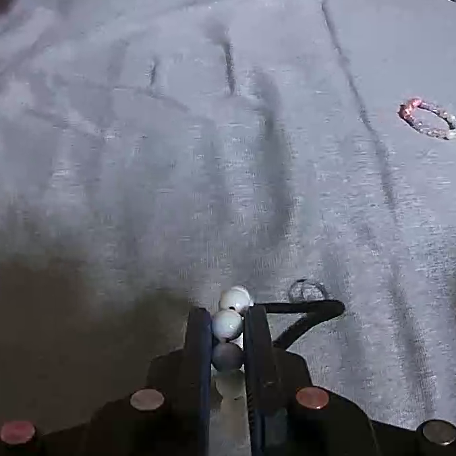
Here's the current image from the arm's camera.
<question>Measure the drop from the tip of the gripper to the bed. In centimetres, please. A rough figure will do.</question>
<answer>approximately 7 cm</answer>
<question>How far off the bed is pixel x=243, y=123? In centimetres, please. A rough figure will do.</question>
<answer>approximately 0 cm</answer>
